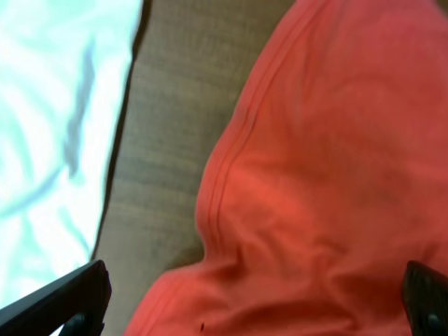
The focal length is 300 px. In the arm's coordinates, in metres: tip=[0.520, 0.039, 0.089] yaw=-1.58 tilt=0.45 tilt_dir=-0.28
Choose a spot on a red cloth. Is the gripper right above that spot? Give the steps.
Red cloth: pixel (381, 167)
Going straight down, the gripper lands at: (236, 219)
Offset right in the picture ≈ 0.094 m
Offset up in the picture ≈ 0.033 m
Picture right, in the arm's axes = (cos(yaw), sin(yaw)) = (cos(-1.58), sin(-1.58)) = (-0.009, -1.000)
Picture up, in the arm's axes = (-sin(yaw), cos(yaw)) = (1.000, -0.009)
Move = offset right · picture right + offset up · picture up = 0.094 · (-0.009, -1.000) + 0.033 · (1.000, -0.009) = (0.032, -0.094) m
New position = tip + move = (0.520, 0.039) + (0.032, -0.094) = (0.552, -0.055) m
Distance to move = √(0.032² + (-0.094)²) = 0.099 m
Lined up (within 0.02 m)? 0.099 ≥ 0.02, so no
